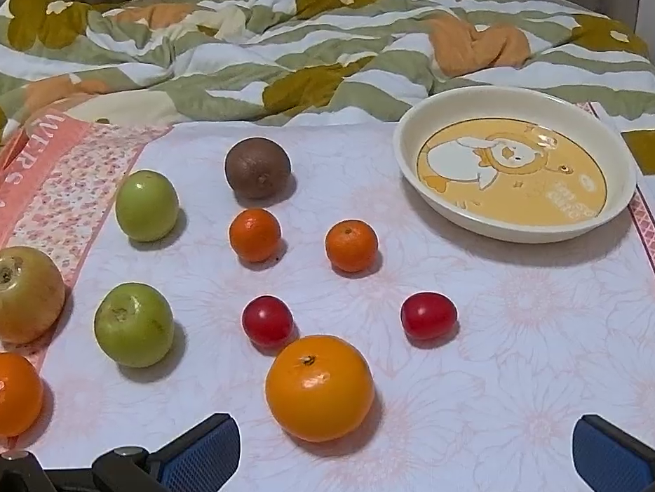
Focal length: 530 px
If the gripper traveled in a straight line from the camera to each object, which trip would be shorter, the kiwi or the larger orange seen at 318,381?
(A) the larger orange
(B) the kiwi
A
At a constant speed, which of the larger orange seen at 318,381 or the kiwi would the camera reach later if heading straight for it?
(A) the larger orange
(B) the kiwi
B
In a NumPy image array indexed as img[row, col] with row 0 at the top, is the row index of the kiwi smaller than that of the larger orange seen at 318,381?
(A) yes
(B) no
A
